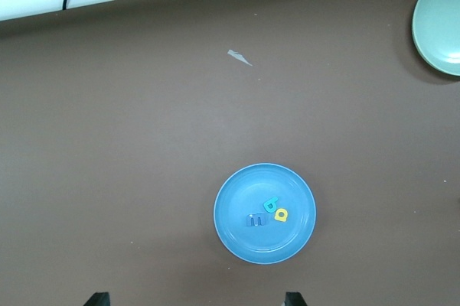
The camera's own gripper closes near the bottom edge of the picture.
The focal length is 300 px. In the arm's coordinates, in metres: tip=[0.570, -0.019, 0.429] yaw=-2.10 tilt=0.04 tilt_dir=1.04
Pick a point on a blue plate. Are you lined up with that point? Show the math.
Blue plate: pixel (265, 204)
Going straight down, the gripper lands at: (221, 200)
Error right in the picture ≈ 0.086 m
Error up in the picture ≈ -0.011 m
Picture right, in the arm's axes = (cos(yaw), sin(yaw)) = (cos(-2.10), sin(-2.10)) = (-0.505, -0.863)
Picture up, in the arm's axes = (-sin(yaw), cos(yaw)) = (0.863, -0.505)
Move = error right * picture right + error up * picture up = 0.086 * (-0.505, -0.863) + (-0.011) * (0.863, -0.505) = (-0.053, -0.069) m
Target = tip + move = (0.570, -0.019) + (-0.053, -0.069) = (0.517, -0.088) m
Distance to move = sqrt((-0.053)^2 + (-0.069)^2) = 0.087 m
Lined up (within 0.02 m)? 0.087 >= 0.02, so no
